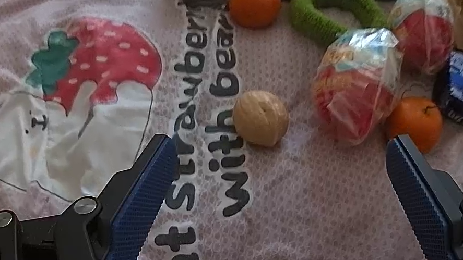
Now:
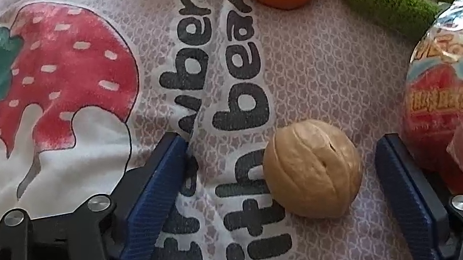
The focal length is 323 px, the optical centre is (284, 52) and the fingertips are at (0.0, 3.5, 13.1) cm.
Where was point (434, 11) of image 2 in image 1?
[340, 33]
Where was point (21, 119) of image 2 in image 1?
[78, 90]
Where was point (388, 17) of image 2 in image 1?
[316, 35]
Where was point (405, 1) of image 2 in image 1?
[326, 26]
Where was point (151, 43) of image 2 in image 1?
[169, 46]
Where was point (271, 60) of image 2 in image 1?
[242, 59]
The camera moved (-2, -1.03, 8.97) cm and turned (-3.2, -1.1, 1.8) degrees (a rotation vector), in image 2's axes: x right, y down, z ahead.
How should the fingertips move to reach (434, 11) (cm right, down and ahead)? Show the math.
In image 1: (340, 33)
Lens distortion: too large to triangulate
Estimated depth: about 13.1 cm
Right of the camera: about 6.6 cm
Down from the camera: about -1.8 cm
From the fingertips = (right, down, depth) - fingertips = (6.6, -1.8, 13.1) - (0.0, 3.5, 13.1) = (6.6, -5.3, 0.0) cm
Would the fingertips close on that exact spot? no
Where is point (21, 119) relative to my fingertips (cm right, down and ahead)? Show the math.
In image 1: (78, 90)
Lens distortion: too large to triangulate
Estimated depth: about 11.1 cm
Right of the camera: about -12.3 cm
Down from the camera: about 3.1 cm
From the fingertips = (right, down, depth) - fingertips = (-12.3, 3.1, 11.1) - (0.0, 3.5, 13.1) = (-12.3, -0.4, -2.0) cm
Would the fingertips close on that exact spot? no
